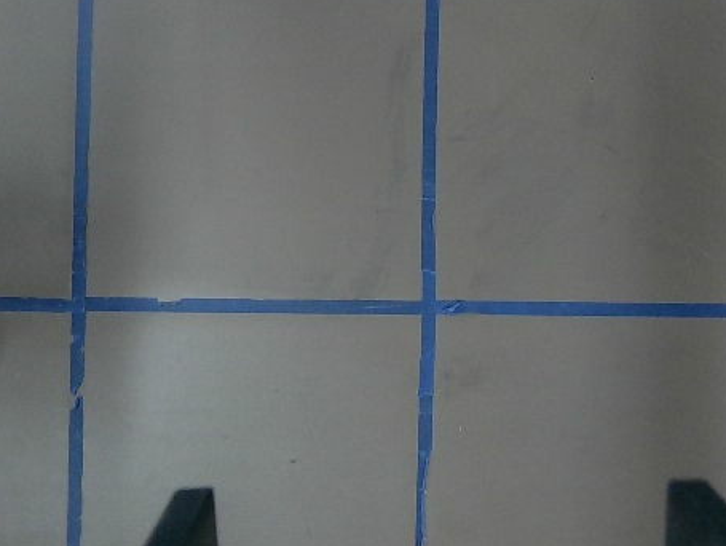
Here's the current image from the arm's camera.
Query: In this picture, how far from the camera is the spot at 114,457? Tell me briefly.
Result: About 52.8 centimeters from the camera.
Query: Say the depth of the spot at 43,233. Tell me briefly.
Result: Approximately 51.9 centimeters.
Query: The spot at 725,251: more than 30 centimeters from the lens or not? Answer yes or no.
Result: yes
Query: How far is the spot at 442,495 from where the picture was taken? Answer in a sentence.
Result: The spot at 442,495 sits about 53.1 centimeters away.
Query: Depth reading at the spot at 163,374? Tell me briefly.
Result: Approximately 52.5 centimeters.
